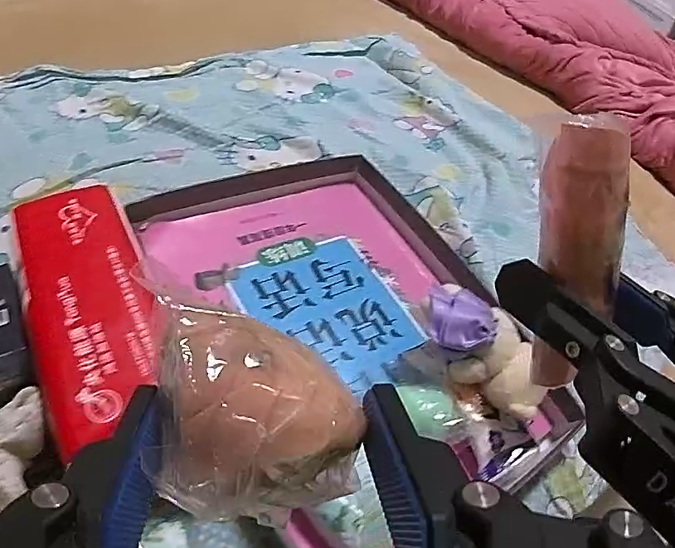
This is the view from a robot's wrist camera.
> Not the pixel distance, the real one: how far is point (140, 270) from point (394, 30)? Use centimetres.
70.1 cm
> What's the range from the camera to point (661, 12)? Use centimetres.
148.7 cm
> Who's farther from the camera here, point (25, 144) or point (140, 270)?
Point (25, 144)
> the depth at point (477, 516)? Use centimetres.
7.5 cm
> What distance is point (229, 465) from the camera at? Use centimetres.
9.4 cm
> Which of the two, point (394, 30) or point (109, 27), is further from the camera?
Point (394, 30)
> What's the straight distance from point (25, 144) over to point (477, 516)? Use centimetres.
50.6 cm
> How far is it from point (661, 12) over to point (229, 465)? Use centimetres.
217.2 cm
